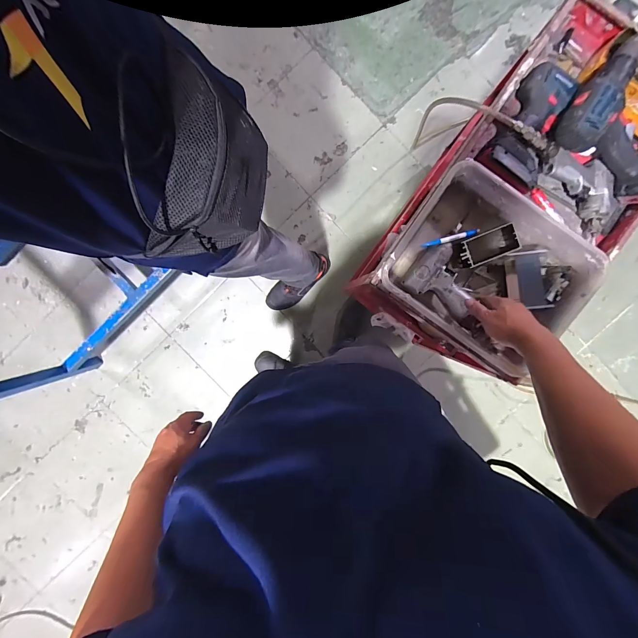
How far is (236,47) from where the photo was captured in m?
1.301

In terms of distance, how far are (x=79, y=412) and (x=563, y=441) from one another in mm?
1680

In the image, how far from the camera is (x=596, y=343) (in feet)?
4.418

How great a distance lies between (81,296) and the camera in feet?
4.565

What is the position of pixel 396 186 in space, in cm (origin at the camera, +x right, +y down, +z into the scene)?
(30.8, -52.9, 130.3)

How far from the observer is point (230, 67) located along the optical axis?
1287 millimetres

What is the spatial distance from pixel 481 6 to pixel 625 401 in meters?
1.725

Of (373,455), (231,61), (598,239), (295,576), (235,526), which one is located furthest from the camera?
(231,61)

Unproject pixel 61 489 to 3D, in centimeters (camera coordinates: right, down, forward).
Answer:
(-111.3, 73.8, 141.2)

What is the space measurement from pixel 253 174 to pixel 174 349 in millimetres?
1094

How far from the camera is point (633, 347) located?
134.4 cm

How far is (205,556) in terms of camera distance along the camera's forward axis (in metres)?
0.209

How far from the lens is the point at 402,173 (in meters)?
1.305

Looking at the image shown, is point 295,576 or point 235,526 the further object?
point 235,526

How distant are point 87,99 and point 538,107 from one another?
73.7cm

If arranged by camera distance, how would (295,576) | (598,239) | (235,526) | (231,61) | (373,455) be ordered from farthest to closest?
(231,61)
(598,239)
(373,455)
(235,526)
(295,576)

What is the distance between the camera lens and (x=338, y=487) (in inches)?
8.68

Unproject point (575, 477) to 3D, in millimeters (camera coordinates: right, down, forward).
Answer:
(285, 176, 364)

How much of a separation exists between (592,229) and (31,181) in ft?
2.794

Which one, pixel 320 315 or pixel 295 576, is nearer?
pixel 295 576

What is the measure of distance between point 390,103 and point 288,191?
533mm

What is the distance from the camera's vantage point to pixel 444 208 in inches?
25.88

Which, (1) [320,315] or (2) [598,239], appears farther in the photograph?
(1) [320,315]
